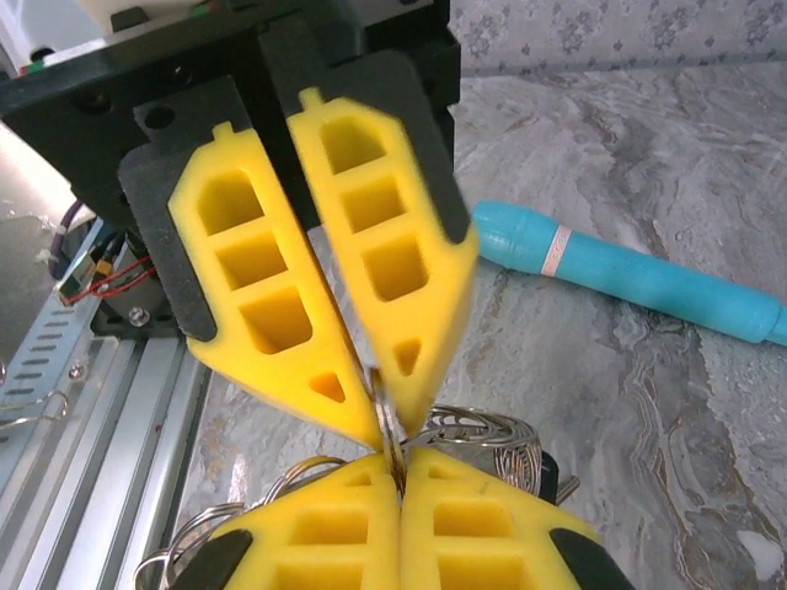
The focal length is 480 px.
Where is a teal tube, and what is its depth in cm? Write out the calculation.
Position in the image: (523, 240)
Endpoints: (623, 299), (637, 252)
Size in pixels = sqrt((637 - 623)**2 + (299 - 252)**2) = 49 px
Physical size ~ 3.3 cm
Depth = focal length * physical size / size in pixels = 480 * 3.3 / 49 = 32.3 cm
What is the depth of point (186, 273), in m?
0.085
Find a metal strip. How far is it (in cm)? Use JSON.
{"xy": [107, 521], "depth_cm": 25.1}
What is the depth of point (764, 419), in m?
0.274
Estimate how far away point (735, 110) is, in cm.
50.3
